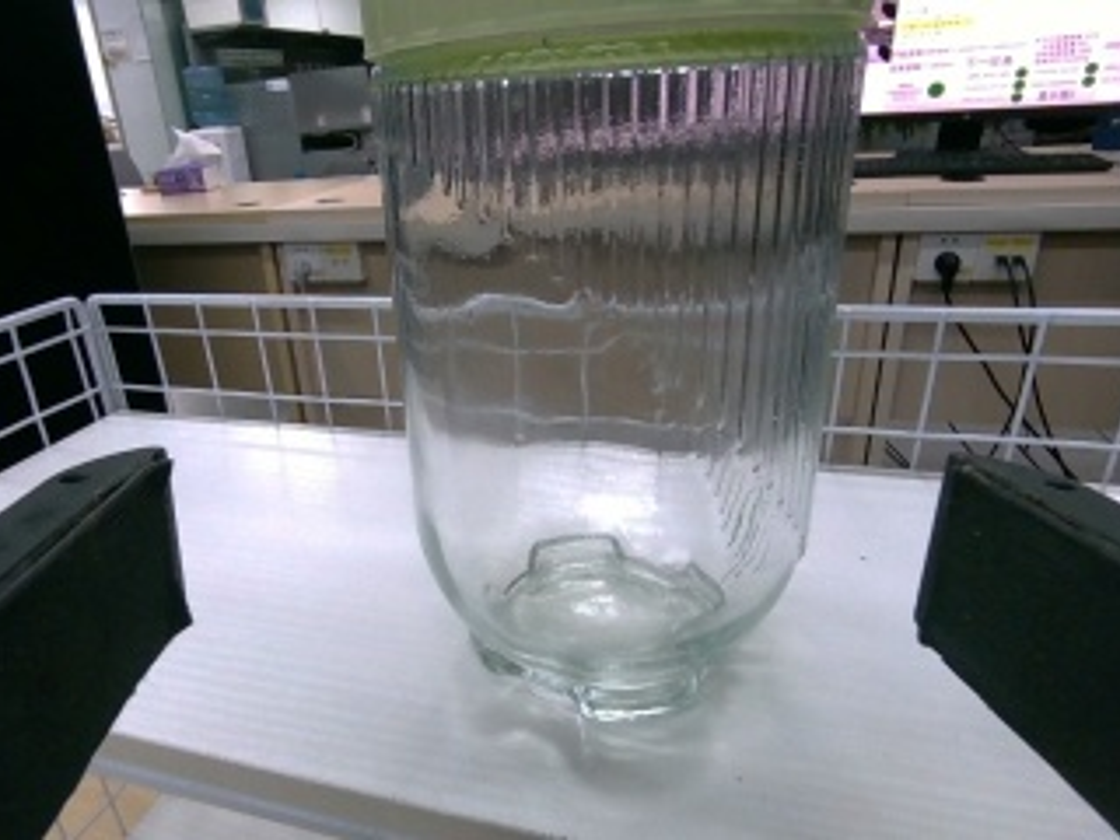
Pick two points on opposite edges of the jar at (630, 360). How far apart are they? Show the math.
True size ≈ 7.4 cm
Endpoints: (404, 360), (831, 360)
Size in pixels = 831 − 404 = 427 px
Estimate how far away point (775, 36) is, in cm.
10.2
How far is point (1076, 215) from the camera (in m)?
1.156
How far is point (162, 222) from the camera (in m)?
1.652
